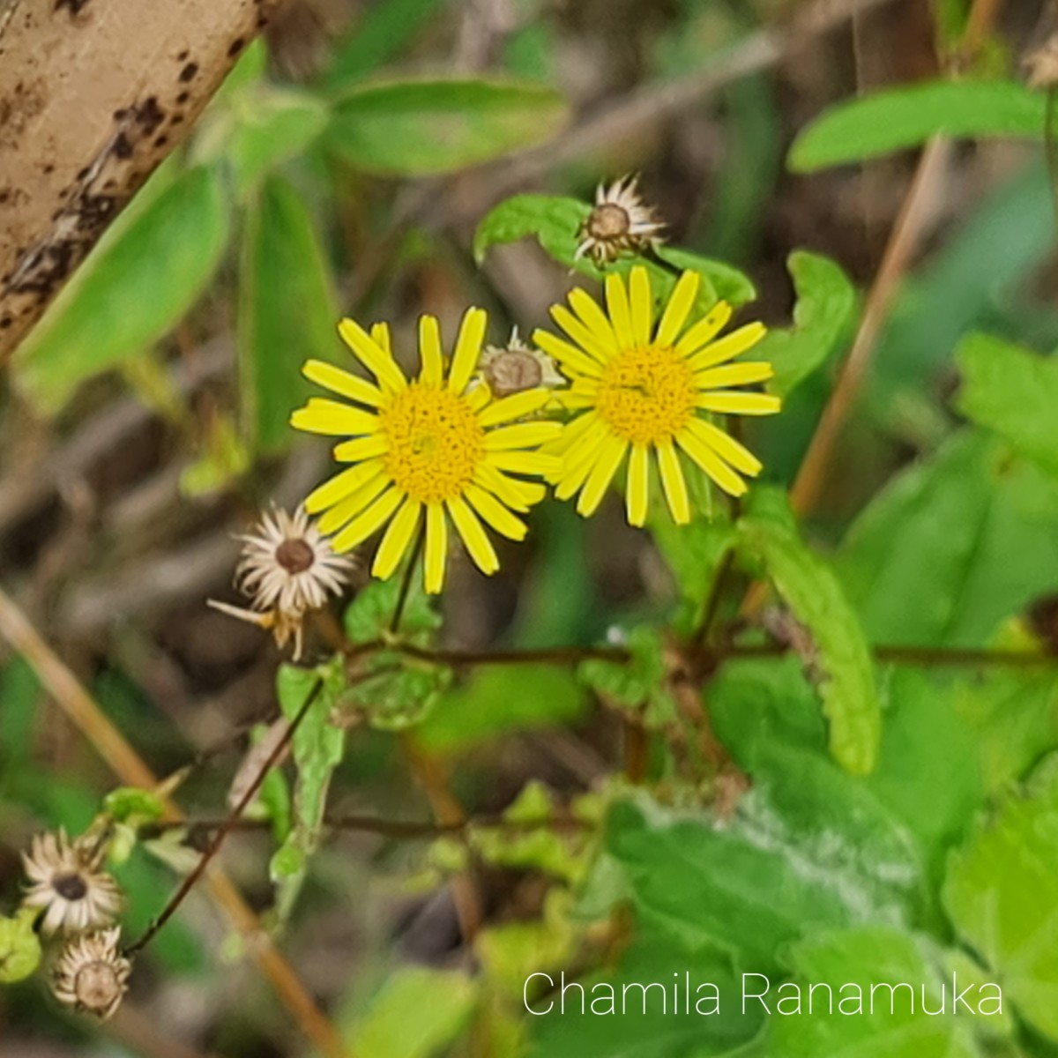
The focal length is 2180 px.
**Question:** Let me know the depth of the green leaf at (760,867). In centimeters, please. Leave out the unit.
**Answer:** 18

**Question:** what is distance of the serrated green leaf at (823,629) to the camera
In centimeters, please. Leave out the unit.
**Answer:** 16

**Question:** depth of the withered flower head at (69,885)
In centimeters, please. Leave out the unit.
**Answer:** 15

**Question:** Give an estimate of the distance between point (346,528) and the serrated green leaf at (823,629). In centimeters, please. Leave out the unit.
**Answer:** 4

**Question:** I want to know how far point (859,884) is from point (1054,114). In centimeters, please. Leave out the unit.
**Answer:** 7

